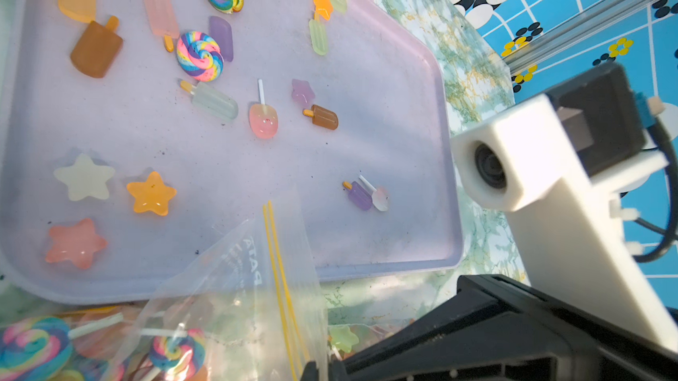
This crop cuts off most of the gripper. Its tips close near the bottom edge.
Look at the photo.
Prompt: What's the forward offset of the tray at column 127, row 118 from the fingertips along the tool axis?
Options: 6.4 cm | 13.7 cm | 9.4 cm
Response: 9.4 cm

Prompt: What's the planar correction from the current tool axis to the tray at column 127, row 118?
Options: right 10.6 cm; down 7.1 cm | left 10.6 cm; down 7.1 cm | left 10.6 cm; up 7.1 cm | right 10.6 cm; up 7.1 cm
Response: left 10.6 cm; up 7.1 cm

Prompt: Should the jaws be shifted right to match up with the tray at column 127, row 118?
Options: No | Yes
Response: No

